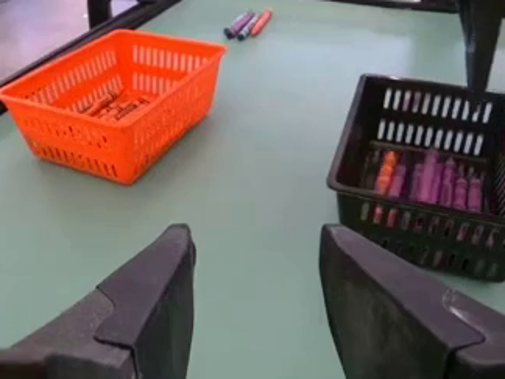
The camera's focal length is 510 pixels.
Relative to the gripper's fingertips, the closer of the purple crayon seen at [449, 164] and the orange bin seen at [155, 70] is the purple crayon.
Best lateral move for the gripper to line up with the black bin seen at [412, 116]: right.
